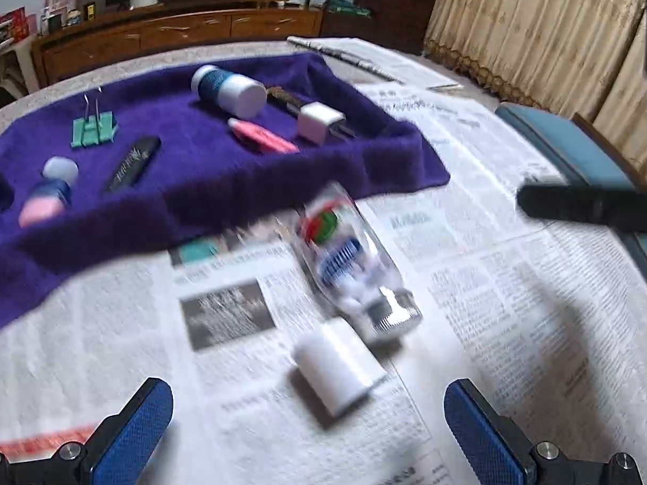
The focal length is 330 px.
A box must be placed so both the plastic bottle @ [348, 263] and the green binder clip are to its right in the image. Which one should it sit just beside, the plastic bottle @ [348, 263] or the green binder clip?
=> the green binder clip
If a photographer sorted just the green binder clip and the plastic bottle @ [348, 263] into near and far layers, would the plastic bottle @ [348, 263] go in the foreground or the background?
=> the foreground
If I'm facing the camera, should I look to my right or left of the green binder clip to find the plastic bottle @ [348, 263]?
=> left
